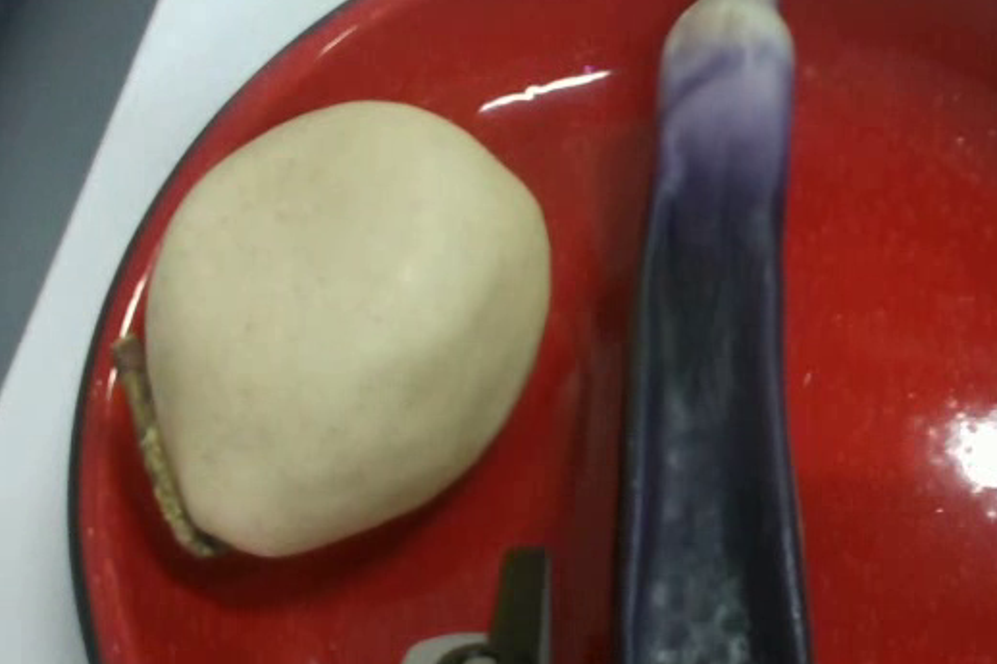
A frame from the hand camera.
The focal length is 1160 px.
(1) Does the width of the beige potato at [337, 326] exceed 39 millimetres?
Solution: Yes.
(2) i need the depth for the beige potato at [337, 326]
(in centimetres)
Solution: The depth is 20.0 centimetres.
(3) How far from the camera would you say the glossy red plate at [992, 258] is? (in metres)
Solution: It's roughly 0.263 metres from the lens.
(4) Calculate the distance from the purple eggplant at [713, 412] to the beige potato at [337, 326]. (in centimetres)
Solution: Around 7.1 centimetres, point to point.
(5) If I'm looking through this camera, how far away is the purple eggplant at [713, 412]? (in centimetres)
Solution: Maybe 22.1 centimetres.
